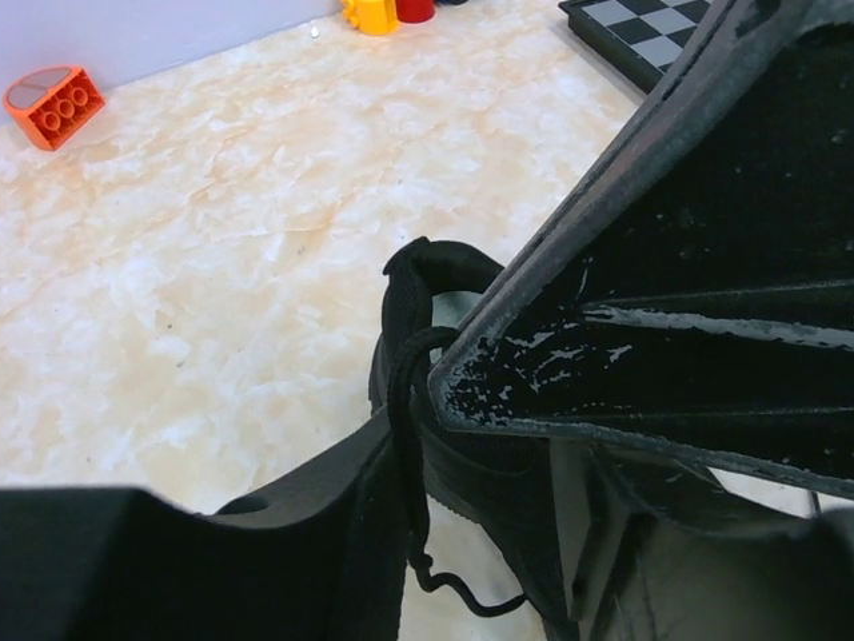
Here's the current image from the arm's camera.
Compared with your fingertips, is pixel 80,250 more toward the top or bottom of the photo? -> top
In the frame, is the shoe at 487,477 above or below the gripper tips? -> below
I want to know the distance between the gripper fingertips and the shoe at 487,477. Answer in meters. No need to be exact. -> 0.06 meters
